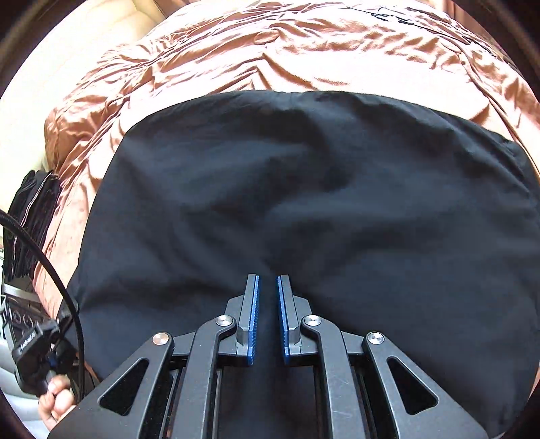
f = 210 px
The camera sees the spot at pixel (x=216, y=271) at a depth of twelve centimetres.
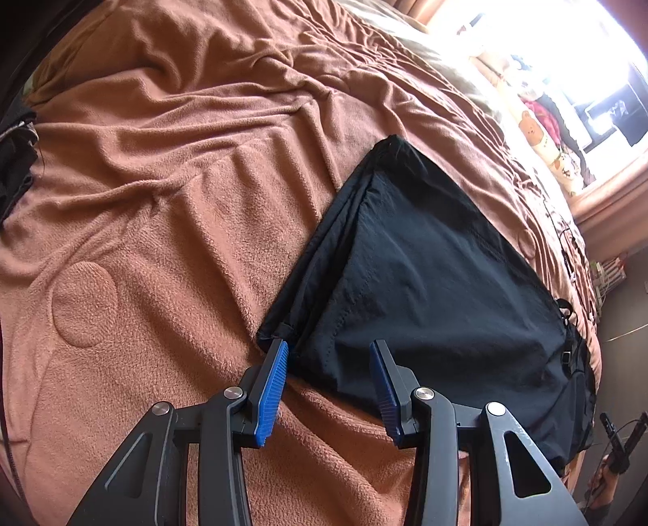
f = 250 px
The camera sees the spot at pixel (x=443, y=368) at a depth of sixteen centimetres.
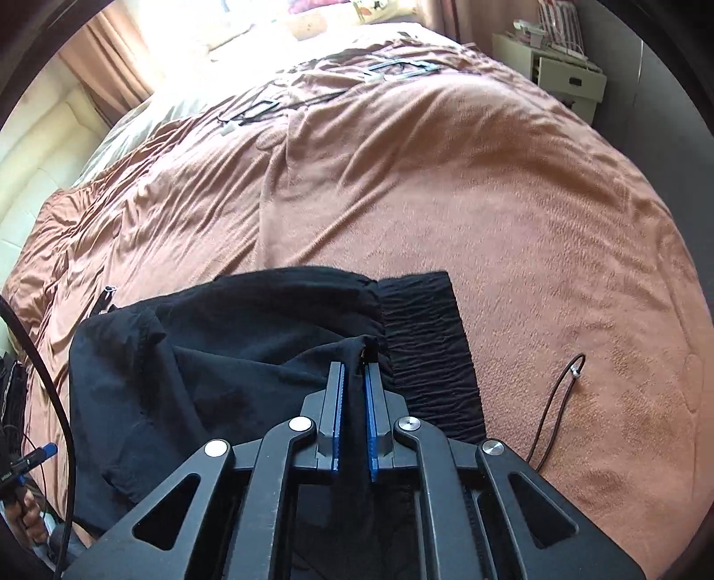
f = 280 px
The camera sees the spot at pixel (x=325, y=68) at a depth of forty centimetres.
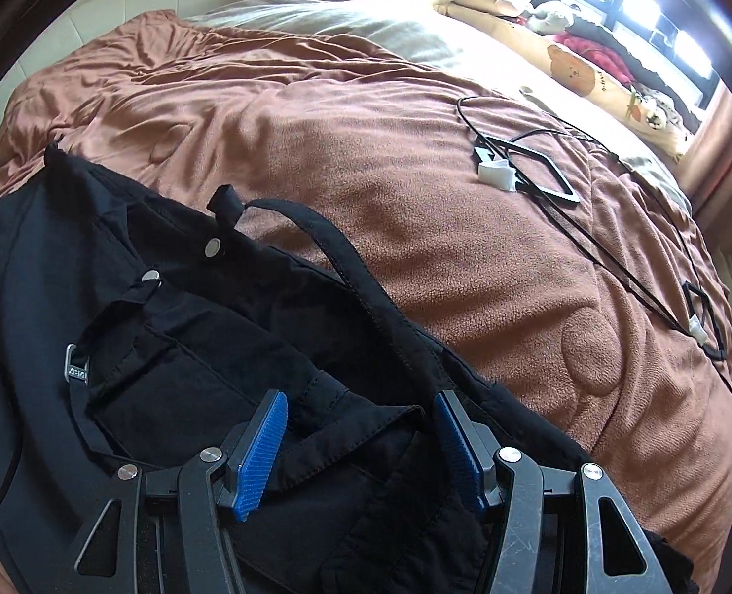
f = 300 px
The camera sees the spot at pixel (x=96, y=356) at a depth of thirteen centimetres.
